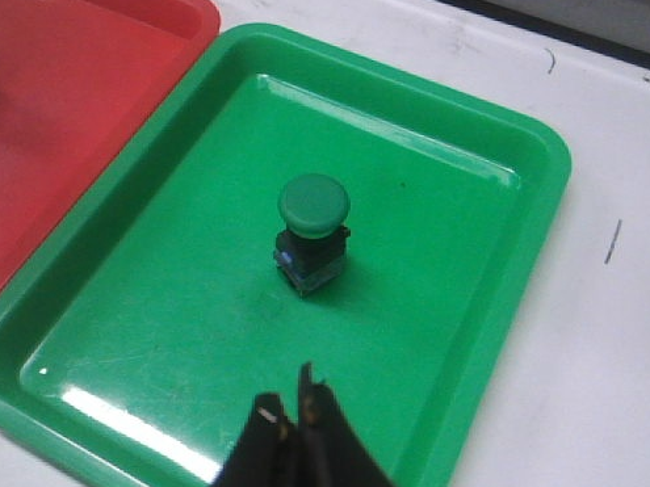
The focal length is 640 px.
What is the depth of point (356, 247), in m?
0.41
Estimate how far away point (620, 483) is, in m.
0.34
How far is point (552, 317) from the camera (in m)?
0.39
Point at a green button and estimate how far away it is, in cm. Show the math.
Location: (311, 200)
Edges: (285, 220), (345, 190)
Span in pixels = √((345 - 285)² + (220 - 190)²) = 67 px
Physical span ≈ 3.6 cm
Distance = focal length × physical span / span in pixels = 640 × 3.6 / 67 = 34.4 cm
